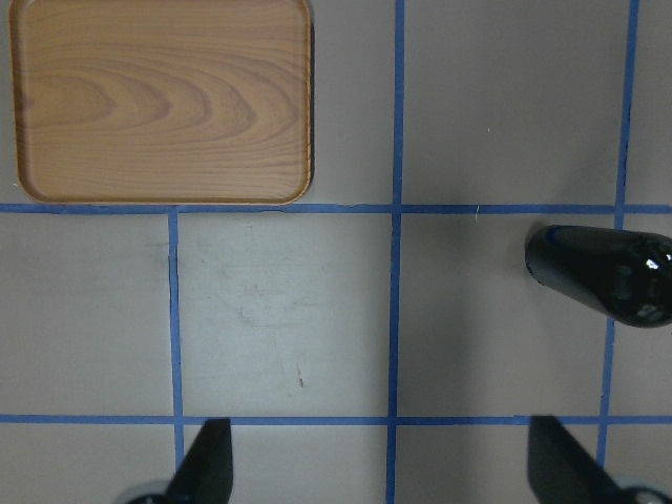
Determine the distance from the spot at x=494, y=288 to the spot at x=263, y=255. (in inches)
Measured in 3D, the distance from the spot at x=494, y=288 to the spot at x=263, y=255 is 10.0 in.
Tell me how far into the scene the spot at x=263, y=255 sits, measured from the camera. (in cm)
From the lens, the spot at x=263, y=255 is about 52.8 cm away.
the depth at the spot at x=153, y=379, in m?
The z-distance from the camera to the spot at x=153, y=379 is 0.542 m.
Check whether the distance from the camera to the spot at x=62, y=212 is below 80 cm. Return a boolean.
True
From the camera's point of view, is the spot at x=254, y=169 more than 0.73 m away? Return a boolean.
False
